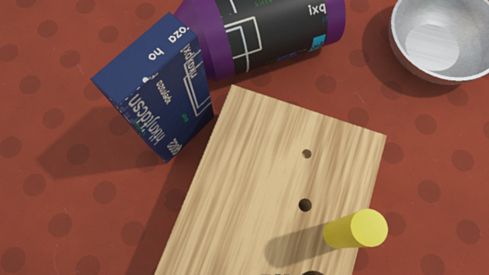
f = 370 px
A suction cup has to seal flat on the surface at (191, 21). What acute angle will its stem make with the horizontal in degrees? 54
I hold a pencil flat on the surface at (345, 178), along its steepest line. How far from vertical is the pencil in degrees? 90
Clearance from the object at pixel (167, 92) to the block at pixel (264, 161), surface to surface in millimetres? 14
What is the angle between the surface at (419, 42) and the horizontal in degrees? 0
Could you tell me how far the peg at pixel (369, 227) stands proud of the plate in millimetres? 60
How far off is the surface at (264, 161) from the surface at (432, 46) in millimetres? 200
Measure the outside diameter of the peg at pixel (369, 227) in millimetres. 17
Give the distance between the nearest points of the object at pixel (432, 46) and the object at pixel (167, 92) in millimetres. 155
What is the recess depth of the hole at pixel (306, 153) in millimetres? 6
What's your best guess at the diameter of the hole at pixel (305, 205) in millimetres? 8
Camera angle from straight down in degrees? 18
